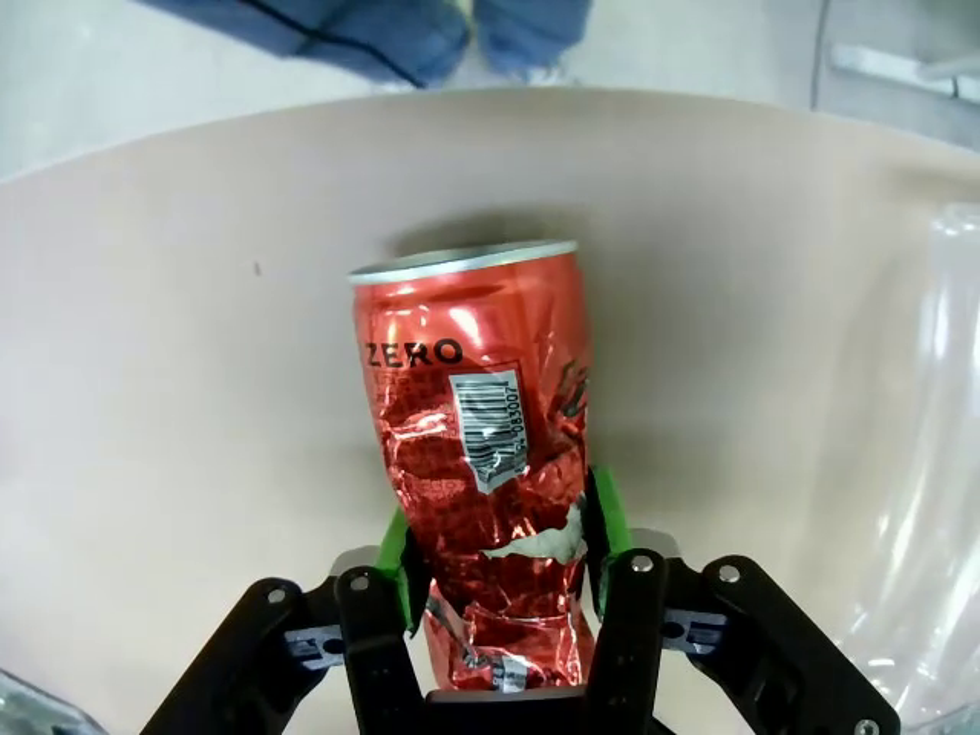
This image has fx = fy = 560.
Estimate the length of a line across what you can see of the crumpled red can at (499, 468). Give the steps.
True size: about 4.4 cm
Edge pixels: (390, 483), (586, 457)
Size in the image = sqrt((586 - 390)^2 + (483 - 457)^2) = 198 px
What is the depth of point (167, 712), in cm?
7.0
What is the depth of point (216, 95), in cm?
13.8
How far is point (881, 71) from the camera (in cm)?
12.0
